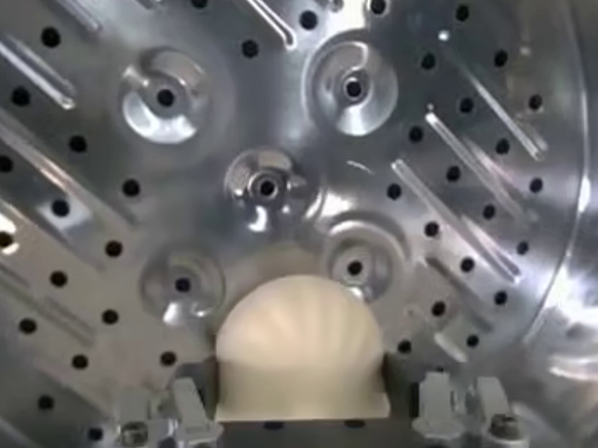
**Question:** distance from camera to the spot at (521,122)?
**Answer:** 24.2 centimeters

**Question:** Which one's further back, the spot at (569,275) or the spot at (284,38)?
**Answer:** the spot at (569,275)

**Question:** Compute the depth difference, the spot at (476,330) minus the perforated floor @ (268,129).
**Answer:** 3.7 centimeters

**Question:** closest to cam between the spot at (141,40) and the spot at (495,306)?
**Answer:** the spot at (141,40)

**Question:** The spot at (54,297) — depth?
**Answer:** 21.7 centimeters

